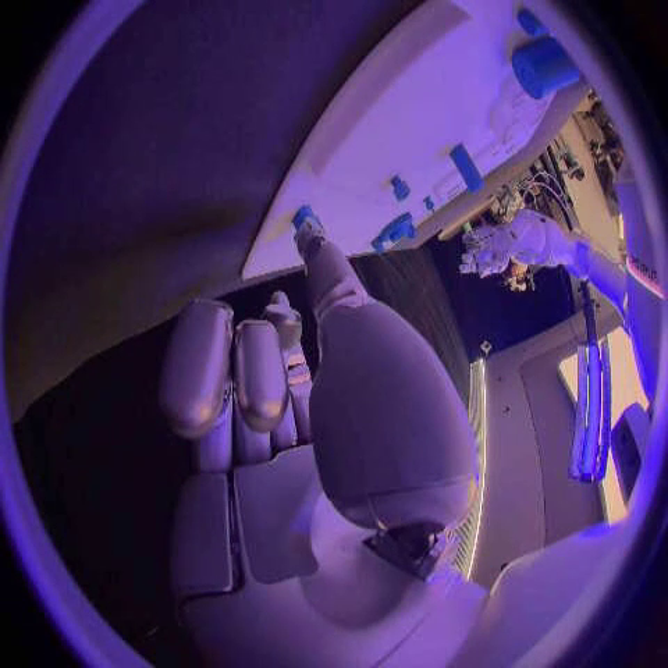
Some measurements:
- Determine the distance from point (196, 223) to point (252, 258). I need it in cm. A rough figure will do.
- 7 centimeters or so.
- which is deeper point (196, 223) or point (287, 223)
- Point (287, 223) is deeper.
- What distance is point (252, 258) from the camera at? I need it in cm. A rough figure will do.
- About 15 centimeters from the camera.
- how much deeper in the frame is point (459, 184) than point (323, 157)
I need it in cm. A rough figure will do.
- That's about 14 centimeters.
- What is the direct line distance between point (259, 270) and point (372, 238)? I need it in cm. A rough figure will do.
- Around 20 centimeters, point to point.
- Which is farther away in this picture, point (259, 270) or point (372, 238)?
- Point (372, 238), I'd say.
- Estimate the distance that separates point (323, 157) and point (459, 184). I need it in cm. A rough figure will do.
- Roughly 29 centimeters in a straight line.
